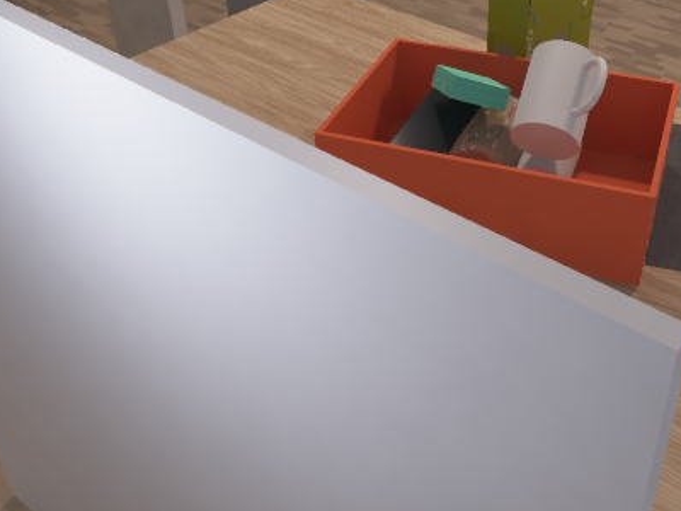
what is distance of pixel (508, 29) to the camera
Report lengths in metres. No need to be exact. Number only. 1.12
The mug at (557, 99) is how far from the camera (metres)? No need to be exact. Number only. 0.94
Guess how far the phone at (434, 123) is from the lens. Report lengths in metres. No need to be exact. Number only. 1.07
